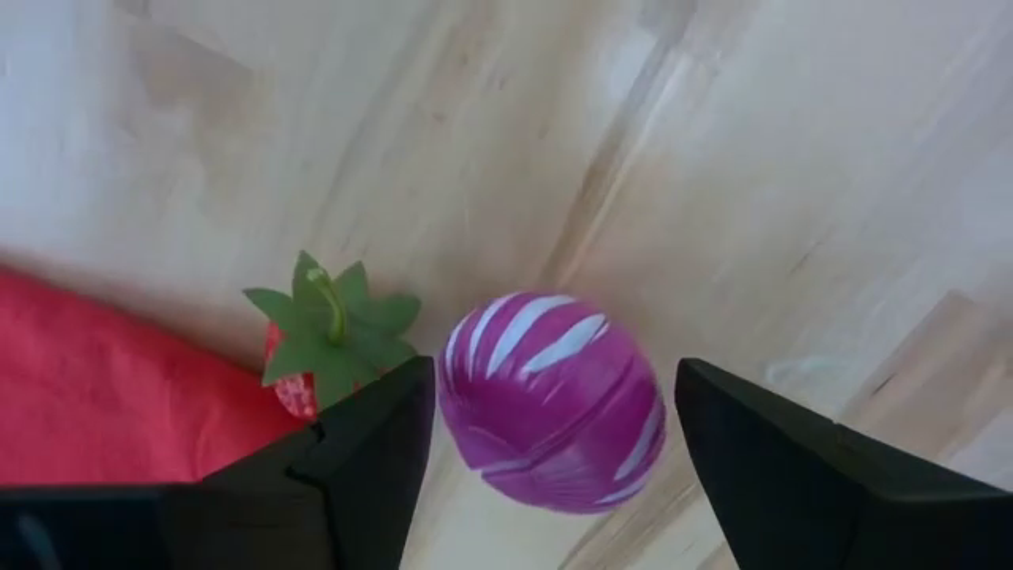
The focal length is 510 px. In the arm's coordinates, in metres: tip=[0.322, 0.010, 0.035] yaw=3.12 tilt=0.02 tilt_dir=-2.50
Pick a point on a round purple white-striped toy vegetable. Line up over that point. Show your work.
Round purple white-striped toy vegetable: pixel (546, 399)
Where the gripper would land: (558, 379)
Gap right in the image ≈ -0.003 m
Gap up in the image ≈ -0.002 m
Image right, in the arm's axes = (cos(yaw), sin(yaw)) = (cos(3.12), sin(3.12)) = (-1.000, 0.022)
Image up, in the arm's axes = (-sin(yaw), cos(yaw)) = (-0.022, -1.000)
Move = gap right * image right + gap up * image up = -0.003 * (-1.000, 0.022) + (-0.002) * (-0.022, -1.000) = (0.003, 0.002) m
Goal = tip + move = (0.322, 0.010) + (0.003, 0.002) = (0.325, 0.012) m
Length of the move = sqrt(0.003^2 + 0.002^2) = 0.004 m
Lined up before moving (within 0.02 m)? 0.004 < 0.02, so yes
